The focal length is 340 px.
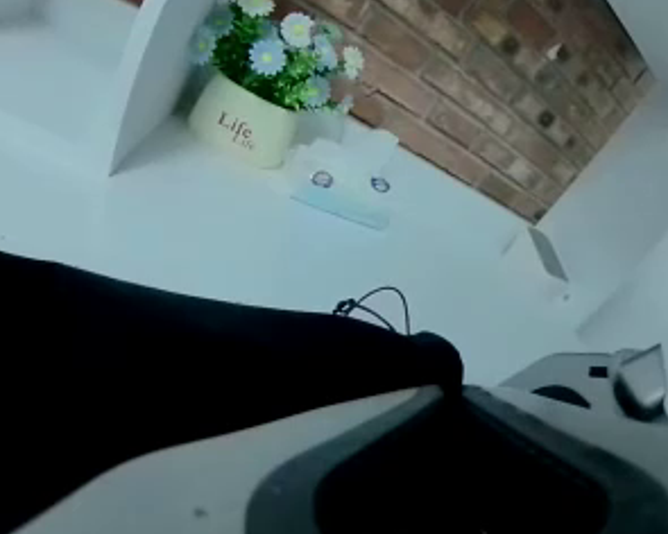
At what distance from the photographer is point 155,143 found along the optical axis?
1.111 feet

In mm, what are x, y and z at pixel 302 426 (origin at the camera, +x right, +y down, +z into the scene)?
(-10, 44, 97)

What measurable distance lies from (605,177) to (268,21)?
2.117 ft

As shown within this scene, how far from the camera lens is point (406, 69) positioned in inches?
19.53

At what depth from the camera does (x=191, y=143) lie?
372mm

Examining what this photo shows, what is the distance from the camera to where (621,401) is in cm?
11.4

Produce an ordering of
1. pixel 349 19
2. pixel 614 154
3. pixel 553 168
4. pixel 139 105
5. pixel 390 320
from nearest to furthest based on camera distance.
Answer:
pixel 139 105 < pixel 390 320 < pixel 349 19 < pixel 614 154 < pixel 553 168

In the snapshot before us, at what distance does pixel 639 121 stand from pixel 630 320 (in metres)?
0.408

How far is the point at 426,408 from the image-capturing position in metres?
0.101

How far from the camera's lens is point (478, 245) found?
586mm

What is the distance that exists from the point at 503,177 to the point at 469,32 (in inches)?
12.43

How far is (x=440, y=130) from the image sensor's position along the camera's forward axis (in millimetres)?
570

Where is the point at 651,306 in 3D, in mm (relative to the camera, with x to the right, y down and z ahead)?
(506, 86, 407)

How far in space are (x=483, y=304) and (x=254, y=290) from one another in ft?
1.036

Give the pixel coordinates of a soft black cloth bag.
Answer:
(1, 372)

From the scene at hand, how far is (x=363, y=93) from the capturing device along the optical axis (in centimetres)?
52.5

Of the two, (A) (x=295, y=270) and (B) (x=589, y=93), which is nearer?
(A) (x=295, y=270)

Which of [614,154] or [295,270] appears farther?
[614,154]
